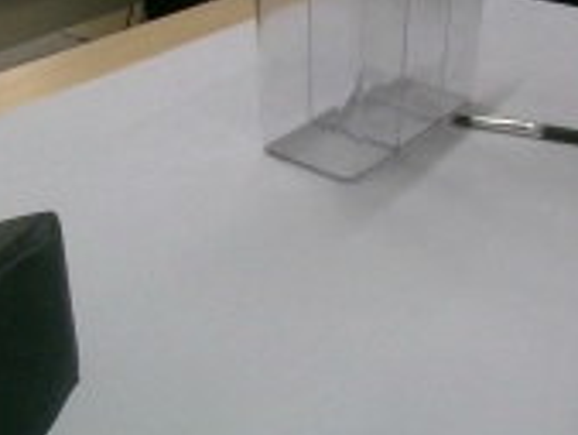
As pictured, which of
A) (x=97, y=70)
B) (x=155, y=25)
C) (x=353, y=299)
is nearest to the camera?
(x=353, y=299)

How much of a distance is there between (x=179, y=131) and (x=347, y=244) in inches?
5.42

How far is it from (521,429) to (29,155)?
0.902 ft

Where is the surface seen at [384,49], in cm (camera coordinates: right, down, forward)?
(4.4, -7.7, 33.6)

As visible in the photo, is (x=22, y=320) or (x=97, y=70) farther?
(x=97, y=70)

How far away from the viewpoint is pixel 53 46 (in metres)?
1.744

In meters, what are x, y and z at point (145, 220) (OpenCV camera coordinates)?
(-0.062, 0.001, 0.335)

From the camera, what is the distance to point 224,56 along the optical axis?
49.6 centimetres

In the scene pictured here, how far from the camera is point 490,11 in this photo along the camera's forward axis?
57.1 cm

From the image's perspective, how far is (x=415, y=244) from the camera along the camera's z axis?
1.032 ft

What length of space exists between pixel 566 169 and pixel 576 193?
0.023 m

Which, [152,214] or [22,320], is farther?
[152,214]

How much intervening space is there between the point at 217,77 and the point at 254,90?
3.4cm

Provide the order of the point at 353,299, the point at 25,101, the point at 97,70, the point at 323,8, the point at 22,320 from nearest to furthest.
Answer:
the point at 22,320, the point at 353,299, the point at 323,8, the point at 25,101, the point at 97,70

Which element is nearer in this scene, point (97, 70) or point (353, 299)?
point (353, 299)

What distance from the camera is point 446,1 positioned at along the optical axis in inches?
14.25

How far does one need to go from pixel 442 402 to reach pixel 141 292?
0.123m

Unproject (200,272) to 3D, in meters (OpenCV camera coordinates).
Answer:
(-0.035, 0.022, 0.304)

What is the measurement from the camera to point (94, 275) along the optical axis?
304mm

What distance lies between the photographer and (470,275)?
11.63 inches

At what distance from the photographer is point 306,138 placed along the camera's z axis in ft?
1.185

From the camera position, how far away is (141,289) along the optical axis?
0.296m

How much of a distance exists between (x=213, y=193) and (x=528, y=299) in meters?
0.153
